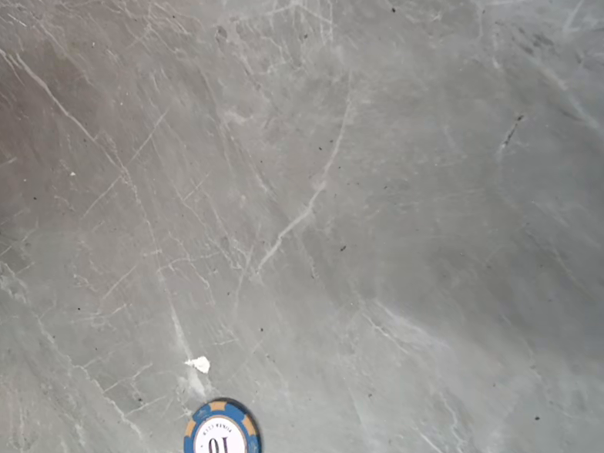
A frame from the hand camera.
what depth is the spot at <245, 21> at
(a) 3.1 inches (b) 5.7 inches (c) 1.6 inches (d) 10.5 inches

d

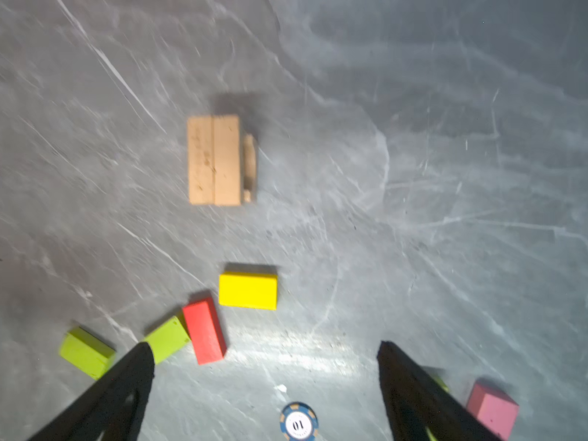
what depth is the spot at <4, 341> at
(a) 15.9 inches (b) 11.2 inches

b

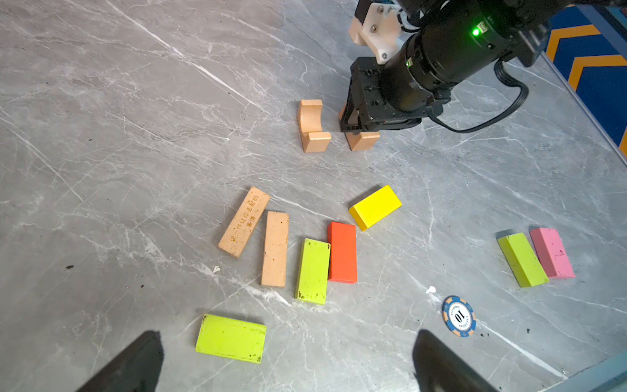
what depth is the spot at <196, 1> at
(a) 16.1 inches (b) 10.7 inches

a

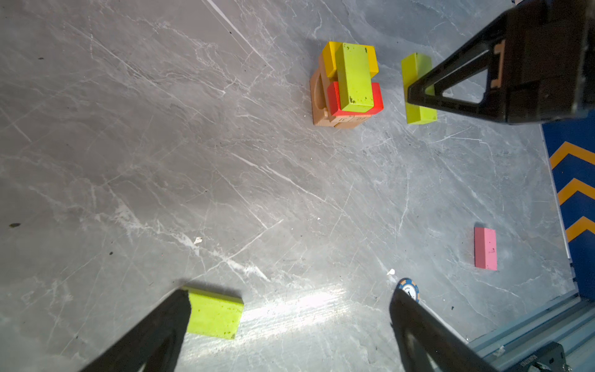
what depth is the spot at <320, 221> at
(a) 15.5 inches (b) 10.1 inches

b

